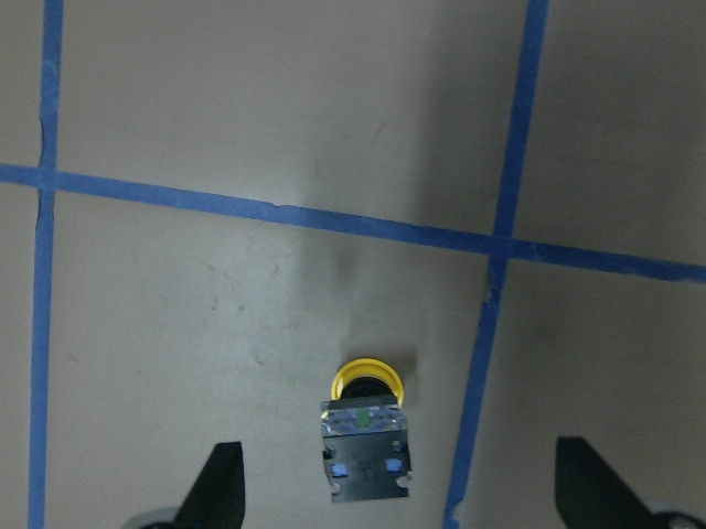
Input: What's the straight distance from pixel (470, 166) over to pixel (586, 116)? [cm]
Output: 6.1 centimetres
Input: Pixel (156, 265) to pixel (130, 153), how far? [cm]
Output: 5.9 centimetres
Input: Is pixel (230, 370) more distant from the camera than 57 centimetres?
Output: No
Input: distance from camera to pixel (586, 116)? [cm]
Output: 25.4 centimetres
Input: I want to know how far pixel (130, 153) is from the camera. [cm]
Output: 26.4 centimetres
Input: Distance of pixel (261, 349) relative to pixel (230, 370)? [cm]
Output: 2.2 centimetres
